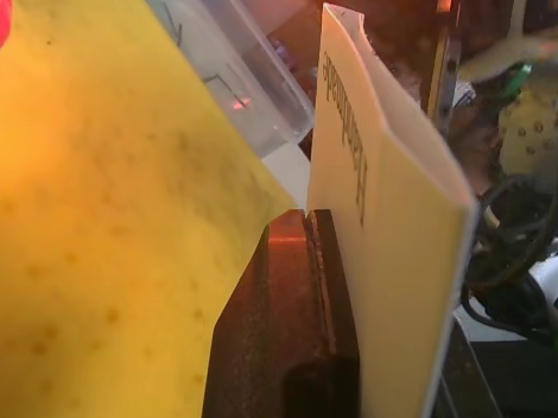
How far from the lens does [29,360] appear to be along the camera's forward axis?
166 millimetres

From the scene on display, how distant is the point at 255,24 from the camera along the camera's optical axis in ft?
1.76

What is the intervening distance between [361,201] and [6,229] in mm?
171

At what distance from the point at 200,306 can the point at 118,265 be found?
0.06m

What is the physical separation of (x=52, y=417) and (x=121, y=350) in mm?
42

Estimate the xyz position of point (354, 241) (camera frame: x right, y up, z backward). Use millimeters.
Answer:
(10, -4, -64)

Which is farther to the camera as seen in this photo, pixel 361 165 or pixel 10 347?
pixel 10 347

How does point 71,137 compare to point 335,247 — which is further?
point 71,137

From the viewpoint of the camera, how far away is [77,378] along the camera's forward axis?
178 millimetres

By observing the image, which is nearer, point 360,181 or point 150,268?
point 360,181

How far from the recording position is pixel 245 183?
391 millimetres

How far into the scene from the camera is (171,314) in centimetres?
23.9

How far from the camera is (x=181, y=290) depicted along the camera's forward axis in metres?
0.25

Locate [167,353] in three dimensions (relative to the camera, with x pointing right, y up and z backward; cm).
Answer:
(-5.1, -6.7, -22.4)

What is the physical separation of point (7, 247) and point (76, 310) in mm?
36

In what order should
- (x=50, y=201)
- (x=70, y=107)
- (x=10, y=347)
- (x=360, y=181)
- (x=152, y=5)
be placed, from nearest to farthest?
(x=360, y=181), (x=10, y=347), (x=50, y=201), (x=70, y=107), (x=152, y=5)

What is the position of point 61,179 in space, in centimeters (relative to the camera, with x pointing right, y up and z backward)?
(-10.3, 1.4, -22.3)

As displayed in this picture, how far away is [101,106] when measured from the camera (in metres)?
0.28

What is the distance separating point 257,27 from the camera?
536mm

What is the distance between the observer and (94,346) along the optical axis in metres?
0.19

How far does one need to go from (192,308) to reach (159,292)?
0.02 m

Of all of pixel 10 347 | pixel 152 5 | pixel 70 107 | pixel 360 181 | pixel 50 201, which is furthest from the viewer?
pixel 152 5

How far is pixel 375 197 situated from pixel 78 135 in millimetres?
228
